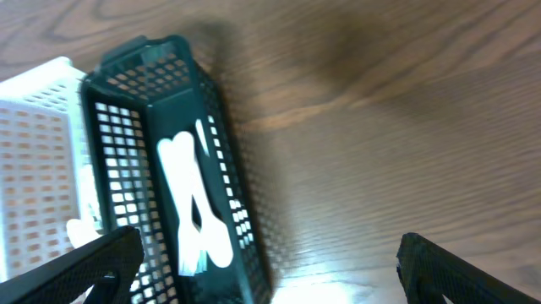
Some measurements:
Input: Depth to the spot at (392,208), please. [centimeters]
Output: 26.6cm
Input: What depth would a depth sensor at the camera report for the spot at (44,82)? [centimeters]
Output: 29.6cm
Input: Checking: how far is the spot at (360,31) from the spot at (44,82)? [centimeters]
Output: 34.6cm
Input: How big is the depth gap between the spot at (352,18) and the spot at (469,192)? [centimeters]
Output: 4.1cm
